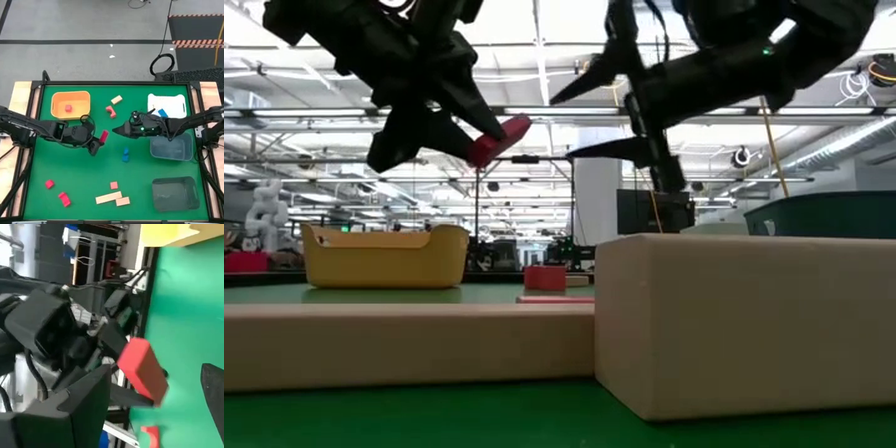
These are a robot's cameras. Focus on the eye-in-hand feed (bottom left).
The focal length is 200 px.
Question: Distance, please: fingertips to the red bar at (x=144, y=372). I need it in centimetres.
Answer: Close to 3.6 centimetres.

